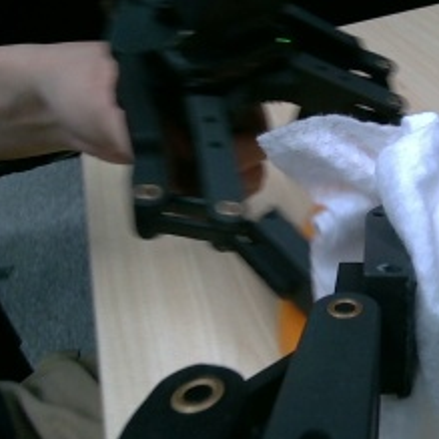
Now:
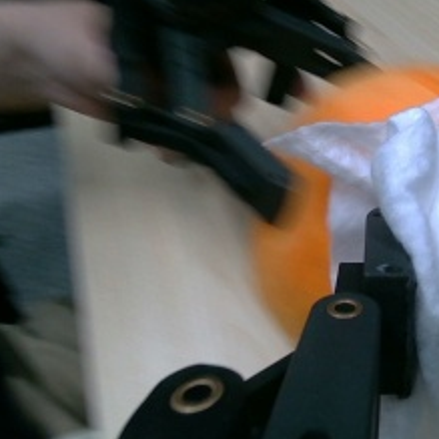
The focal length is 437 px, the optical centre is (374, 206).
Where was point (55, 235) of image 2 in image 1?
[59, 267]
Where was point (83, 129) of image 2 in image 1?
[102, 181]
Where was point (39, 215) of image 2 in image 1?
[44, 247]
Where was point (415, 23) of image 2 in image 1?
[434, 73]
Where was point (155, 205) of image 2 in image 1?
[175, 265]
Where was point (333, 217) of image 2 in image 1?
moved
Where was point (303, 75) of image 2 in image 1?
hidden
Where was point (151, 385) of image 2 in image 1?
out of view
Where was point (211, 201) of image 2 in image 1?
[232, 262]
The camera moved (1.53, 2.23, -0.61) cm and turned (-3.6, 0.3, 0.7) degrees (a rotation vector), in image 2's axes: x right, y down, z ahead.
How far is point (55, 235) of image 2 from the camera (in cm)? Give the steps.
In image 1: (59, 267)
Lens distortion: small
Corrected for the turn = (59, 267) rotated by (3.6, -0.3, -0.7) degrees = (58, 243)
Disparity in y = 243 - 235 = 8 px, too small to triangulate
Estimated depth ≈ 115.3 cm
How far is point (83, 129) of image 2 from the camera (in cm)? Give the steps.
In image 1: (102, 181)
Lens distortion: small
Corrected for the turn = (102, 181) rotated by (3.6, -0.3, -0.7) degrees = (97, 157)
Disparity in y = 157 - 129 = 28 px
Pixels from centre = 157 - 206 = -49 px
Depth = (focal length · move down - pixels from centre · move ahead) / disparity = (437 · 2.23 - (-49) · (-0.61)) / 28 = (974.51 - 29.89) / 28 = 944.62 / 28 = 33.7 cm
